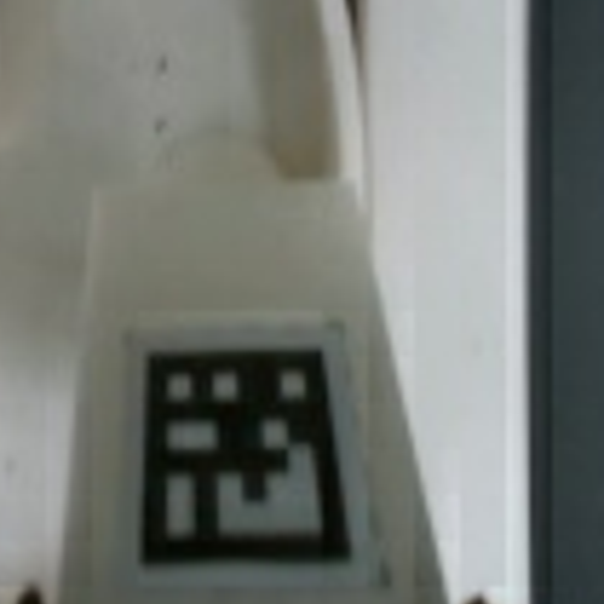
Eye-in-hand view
**Range to the spot at column 463, row 503?**
133 mm

**I'm trying to tell which is farther from the camera, the spot at column 273, row 66 or the spot at column 532, row 342.**
The spot at column 532, row 342

**Based on this photo, what's the distance between the spot at column 278, row 25 and the spot at column 14, row 514?**
64 mm

**Given the spot at column 434, row 94 and the spot at column 14, row 514, return the one closer to the camera.**
The spot at column 434, row 94

**What's the camera depth reading for the spot at column 278, row 25?**
134 mm

**please estimate depth for the spot at column 43, row 445**
148 mm

